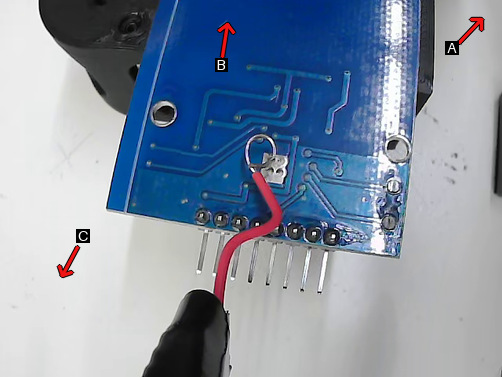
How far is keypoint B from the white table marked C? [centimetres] 14.3 centimetres
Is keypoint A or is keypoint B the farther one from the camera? keypoint A
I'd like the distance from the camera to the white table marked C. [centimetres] 23.6 centimetres
